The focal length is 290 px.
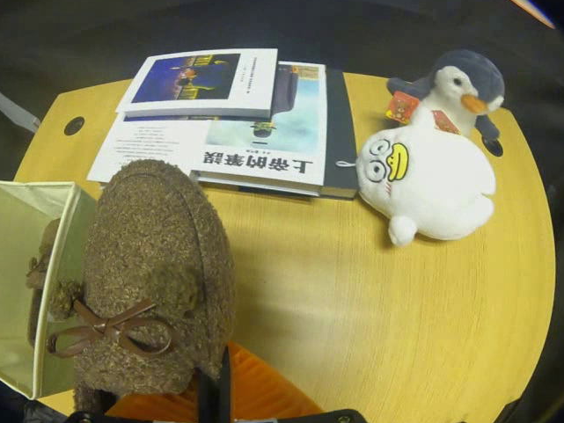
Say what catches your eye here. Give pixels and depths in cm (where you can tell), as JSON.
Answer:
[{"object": "white plush duck", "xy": [428, 180], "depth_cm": 31.3}, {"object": "penguin toy", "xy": [463, 88]}, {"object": "wooden table", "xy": [393, 317], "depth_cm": 35.0}]

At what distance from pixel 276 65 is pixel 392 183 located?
26.9cm

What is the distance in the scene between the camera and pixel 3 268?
269mm

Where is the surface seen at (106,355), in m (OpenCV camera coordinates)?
(-0.065, 0.064, 0.083)

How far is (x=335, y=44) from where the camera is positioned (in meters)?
0.498

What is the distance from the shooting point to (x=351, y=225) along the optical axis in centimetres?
40.7

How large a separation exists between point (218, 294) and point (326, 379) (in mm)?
307

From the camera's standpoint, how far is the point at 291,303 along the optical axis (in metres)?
0.361

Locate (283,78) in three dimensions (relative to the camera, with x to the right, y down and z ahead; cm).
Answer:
(1.5, -24.8, 42.8)

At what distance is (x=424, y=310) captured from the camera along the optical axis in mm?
352

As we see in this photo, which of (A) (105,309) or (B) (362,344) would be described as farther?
(B) (362,344)

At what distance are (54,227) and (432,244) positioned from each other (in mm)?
572

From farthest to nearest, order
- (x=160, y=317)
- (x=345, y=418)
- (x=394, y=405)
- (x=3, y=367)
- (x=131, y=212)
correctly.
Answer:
(x=394, y=405)
(x=3, y=367)
(x=131, y=212)
(x=160, y=317)
(x=345, y=418)

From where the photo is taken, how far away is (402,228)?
33.6cm

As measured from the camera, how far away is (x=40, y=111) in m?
0.651

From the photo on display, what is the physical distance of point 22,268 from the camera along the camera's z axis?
31.0 cm

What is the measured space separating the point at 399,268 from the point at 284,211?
0.623 feet

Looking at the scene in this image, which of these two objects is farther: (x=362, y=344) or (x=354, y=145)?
(x=354, y=145)
